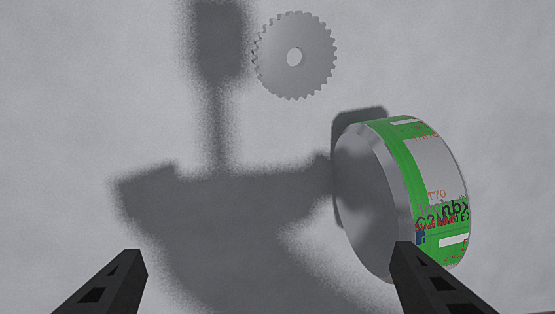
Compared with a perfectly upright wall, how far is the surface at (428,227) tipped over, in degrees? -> approximately 78°
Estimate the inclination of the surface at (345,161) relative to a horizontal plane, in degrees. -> approximately 90°
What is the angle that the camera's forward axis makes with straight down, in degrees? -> approximately 26°
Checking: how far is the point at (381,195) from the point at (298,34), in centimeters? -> approximately 9 cm
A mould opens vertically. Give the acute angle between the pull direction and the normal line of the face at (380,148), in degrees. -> approximately 75°
